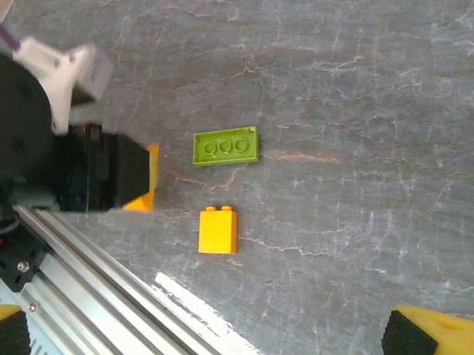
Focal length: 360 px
Operator: Should the end effector go left or right so it's aligned with the lime green lego located at (234, 145)?
[A] left
[B] right
Robot: B
Operator: How far ahead along the tool axis is the lime green lego located at (234, 145) from the TCP?
[A] 6.9 inches
[B] 10.1 inches
Robot: B
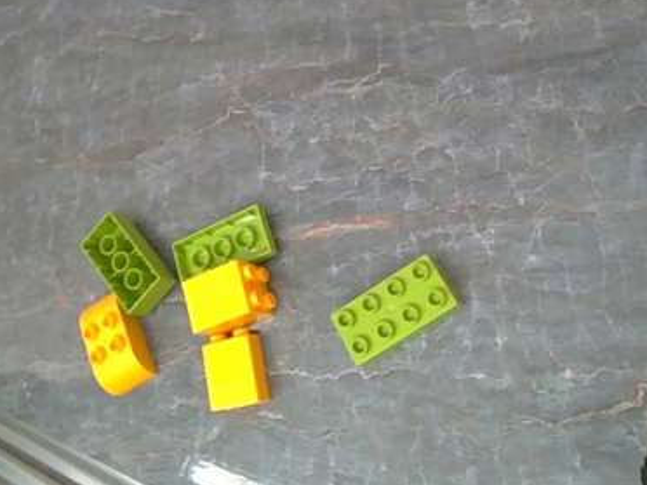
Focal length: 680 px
Operator: Should the end effector go left or right so it's aligned with the small green brick located at (413, 298)?
[A] left
[B] right
Robot: B
Operator: How far ahead along the tool axis is the small green brick located at (413, 298) from the TCP?
[A] 13.6 inches
[B] 8.8 inches
Robot: B
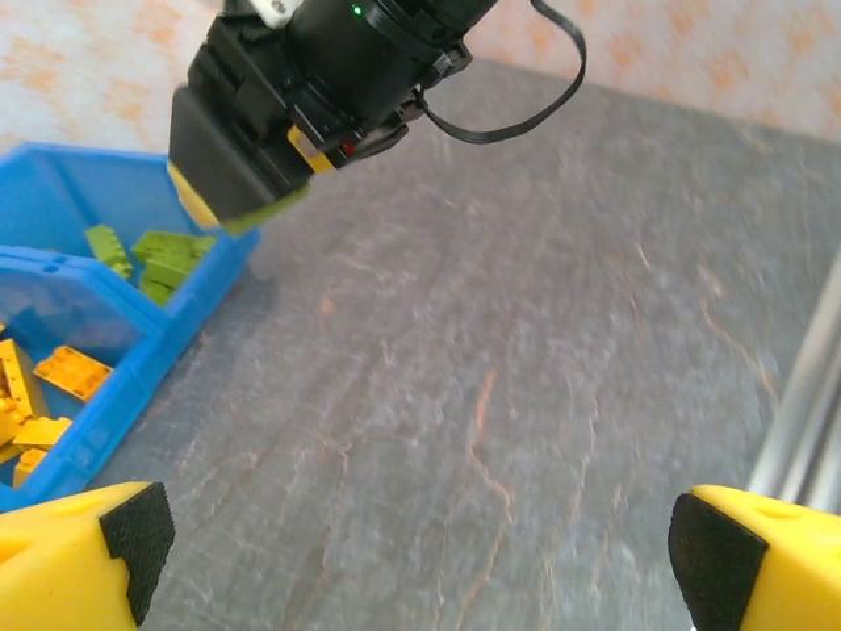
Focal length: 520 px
Operator: Should the end effector go left or right so it's aligned with the blue bin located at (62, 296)?
[A] right
[B] left
Robot: B
Operator: How far ahead along the tool axis is the blue bin from the TCP?
[A] 11.1 inches
[B] 19.5 inches
[C] 6.3 inches
[D] 3.6 inches
Robot: A
